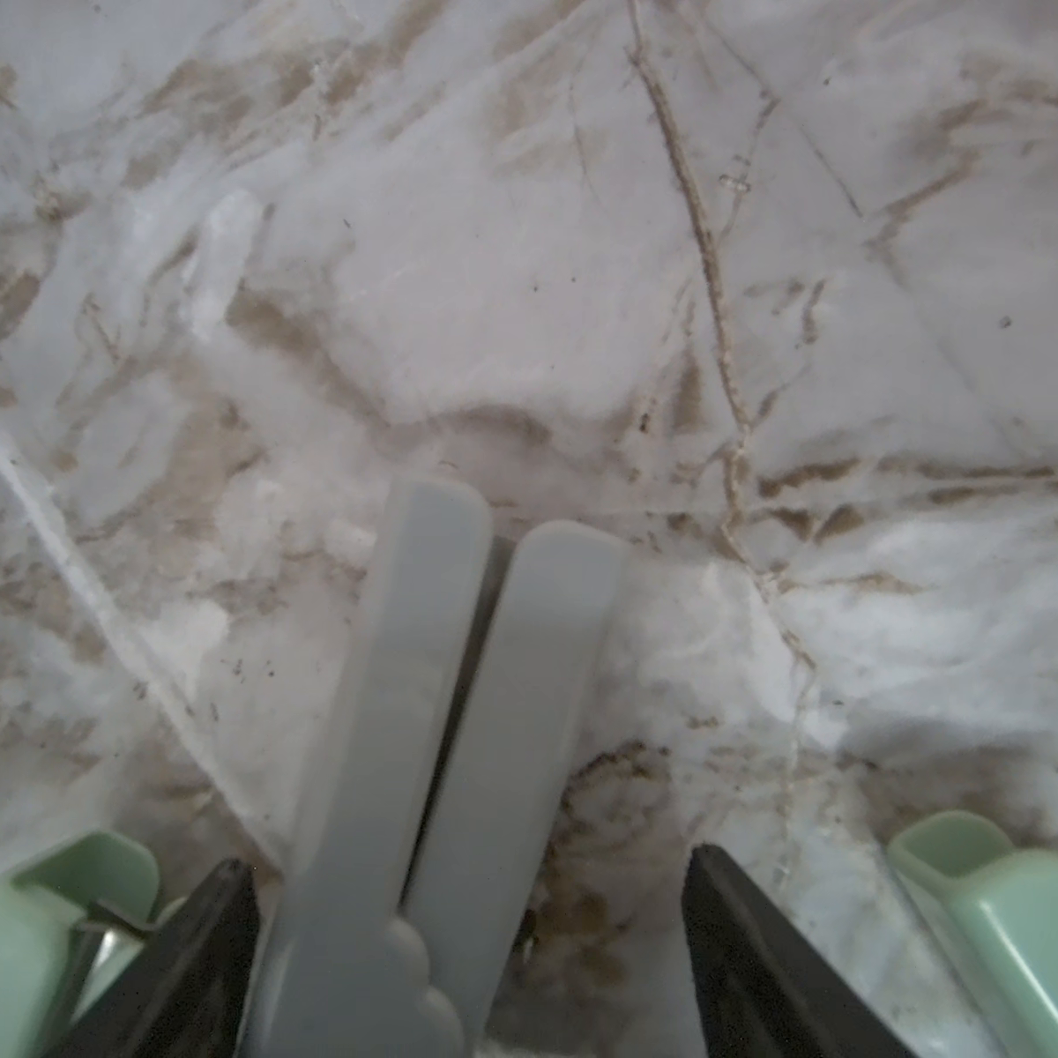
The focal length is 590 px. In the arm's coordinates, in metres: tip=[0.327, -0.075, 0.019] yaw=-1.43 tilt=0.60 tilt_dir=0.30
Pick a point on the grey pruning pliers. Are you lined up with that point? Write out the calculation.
Grey pruning pliers: at (382, 724)
Spot straight below the gripper: (459, 886)
Error right in the picture ≈ -0.010 m
Error up in the picture ≈ 0.026 m
Picture right, in the arm's axes = (cos(yaw), sin(yaw)) = (cos(-1.43), sin(-1.43)) = (0.140, -0.990)
Picture up, in the arm's axes = (-sin(yaw), cos(yaw)) = (0.990, 0.140)
Move = error right × picture right + error up × picture up = -0.010 × (0.140, -0.990) + 0.026 × (0.990, 0.140) = (0.024, 0.014) m
Goal = tip + move = (0.327, -0.075) + (0.024, 0.014) = (0.351, -0.061) m
Length of the move = √(0.024² + 0.014²) = 0.028 m
Lined up (within 0.02 m)? 0.028 ≥ 0.02, so no
